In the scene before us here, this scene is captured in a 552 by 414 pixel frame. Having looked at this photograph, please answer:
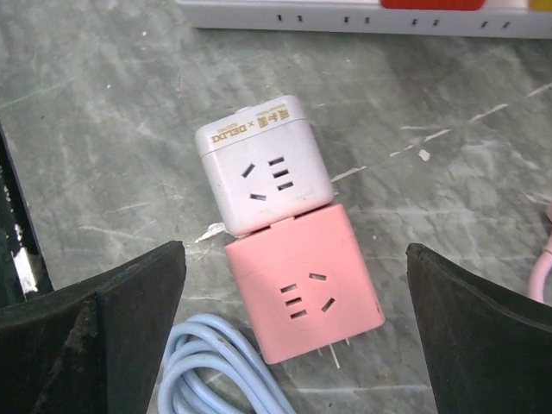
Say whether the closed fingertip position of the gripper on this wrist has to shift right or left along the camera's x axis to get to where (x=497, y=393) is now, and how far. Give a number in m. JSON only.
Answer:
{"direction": "right", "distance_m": 0.039}

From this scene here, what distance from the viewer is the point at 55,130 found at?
0.271 meters

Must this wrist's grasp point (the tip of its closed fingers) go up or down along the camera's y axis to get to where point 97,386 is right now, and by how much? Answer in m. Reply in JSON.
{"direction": "down", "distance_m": 0.025}

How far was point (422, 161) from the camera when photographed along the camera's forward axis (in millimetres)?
228

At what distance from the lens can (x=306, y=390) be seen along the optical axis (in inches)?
8.81

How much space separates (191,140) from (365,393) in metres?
0.193

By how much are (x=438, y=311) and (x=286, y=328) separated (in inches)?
3.12

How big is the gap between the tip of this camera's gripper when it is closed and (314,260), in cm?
2.3

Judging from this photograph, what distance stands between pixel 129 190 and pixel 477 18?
9.57 inches

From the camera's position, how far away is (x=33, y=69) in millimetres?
279

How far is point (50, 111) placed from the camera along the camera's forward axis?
0.273m

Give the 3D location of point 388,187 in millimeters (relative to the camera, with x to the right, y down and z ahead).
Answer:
(71, -12, 230)

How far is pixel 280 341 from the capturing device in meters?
0.171

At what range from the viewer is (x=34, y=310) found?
86 millimetres

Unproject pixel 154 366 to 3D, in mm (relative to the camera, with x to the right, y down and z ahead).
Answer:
(-39, 52, 125)

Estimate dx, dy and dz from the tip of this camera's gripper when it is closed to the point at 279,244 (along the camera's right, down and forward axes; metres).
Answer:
(-0.006, -0.001, 0.021)

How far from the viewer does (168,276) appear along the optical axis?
13.6cm

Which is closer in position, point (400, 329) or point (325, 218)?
point (325, 218)

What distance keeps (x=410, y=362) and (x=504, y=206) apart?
4.34 inches

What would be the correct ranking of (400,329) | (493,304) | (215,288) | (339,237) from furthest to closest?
(215,288)
(400,329)
(339,237)
(493,304)

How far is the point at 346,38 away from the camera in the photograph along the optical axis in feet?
0.804

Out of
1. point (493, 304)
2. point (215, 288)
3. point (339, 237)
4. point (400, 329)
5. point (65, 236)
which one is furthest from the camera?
point (65, 236)

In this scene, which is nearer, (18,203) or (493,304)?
(493,304)

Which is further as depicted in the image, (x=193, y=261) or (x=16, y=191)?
(x=16, y=191)

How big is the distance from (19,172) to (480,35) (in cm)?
32.1

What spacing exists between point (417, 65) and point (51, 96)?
0.829 feet

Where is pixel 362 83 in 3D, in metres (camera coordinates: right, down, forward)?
(0.057, -0.081, 0.240)
